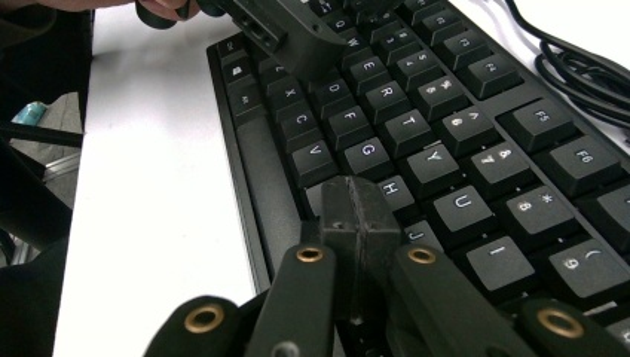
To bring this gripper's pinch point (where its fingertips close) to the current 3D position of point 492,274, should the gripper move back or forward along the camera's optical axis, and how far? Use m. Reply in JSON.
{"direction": "back", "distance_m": 0.021}

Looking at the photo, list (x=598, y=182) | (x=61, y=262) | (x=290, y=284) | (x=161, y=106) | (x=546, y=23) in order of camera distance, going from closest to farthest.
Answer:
1. (x=290, y=284)
2. (x=598, y=182)
3. (x=546, y=23)
4. (x=161, y=106)
5. (x=61, y=262)

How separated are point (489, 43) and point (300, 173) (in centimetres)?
10.1

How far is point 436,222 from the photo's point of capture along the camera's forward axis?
106mm

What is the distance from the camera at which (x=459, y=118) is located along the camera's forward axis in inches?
4.73

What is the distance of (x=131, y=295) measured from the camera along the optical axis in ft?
0.448

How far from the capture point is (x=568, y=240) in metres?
0.093

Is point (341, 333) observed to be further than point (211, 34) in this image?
No

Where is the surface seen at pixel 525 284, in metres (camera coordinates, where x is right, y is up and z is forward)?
(0.059, -0.030, 0.089)

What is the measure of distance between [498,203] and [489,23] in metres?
0.122

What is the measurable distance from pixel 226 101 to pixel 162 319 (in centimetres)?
10.4

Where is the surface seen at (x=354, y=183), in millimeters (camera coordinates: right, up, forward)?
(11, -1, 93)

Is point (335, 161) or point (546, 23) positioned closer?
point (335, 161)

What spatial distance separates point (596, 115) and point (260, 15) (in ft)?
0.440

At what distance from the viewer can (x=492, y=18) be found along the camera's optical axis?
175mm

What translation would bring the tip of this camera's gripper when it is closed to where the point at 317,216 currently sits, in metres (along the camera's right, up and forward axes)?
(-0.008, -0.007, 0.000)

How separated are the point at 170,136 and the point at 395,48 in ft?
0.421

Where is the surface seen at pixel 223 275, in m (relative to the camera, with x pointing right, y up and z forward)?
(-0.037, -0.040, 0.131)

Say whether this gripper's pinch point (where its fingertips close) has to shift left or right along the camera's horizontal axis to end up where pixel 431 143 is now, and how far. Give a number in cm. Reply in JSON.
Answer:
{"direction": "right", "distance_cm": 3.5}

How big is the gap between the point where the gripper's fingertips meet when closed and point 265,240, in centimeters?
3.2

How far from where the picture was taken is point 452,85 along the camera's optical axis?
0.422 ft

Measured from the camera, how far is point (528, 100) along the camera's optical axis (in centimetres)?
12.1

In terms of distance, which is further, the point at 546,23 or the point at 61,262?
the point at 61,262

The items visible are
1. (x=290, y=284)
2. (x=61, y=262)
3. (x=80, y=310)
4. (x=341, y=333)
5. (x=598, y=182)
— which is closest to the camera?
(x=290, y=284)

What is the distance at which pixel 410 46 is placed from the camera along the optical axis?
0.148 meters

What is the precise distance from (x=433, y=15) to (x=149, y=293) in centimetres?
17.9

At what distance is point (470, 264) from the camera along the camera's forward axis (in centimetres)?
9.4
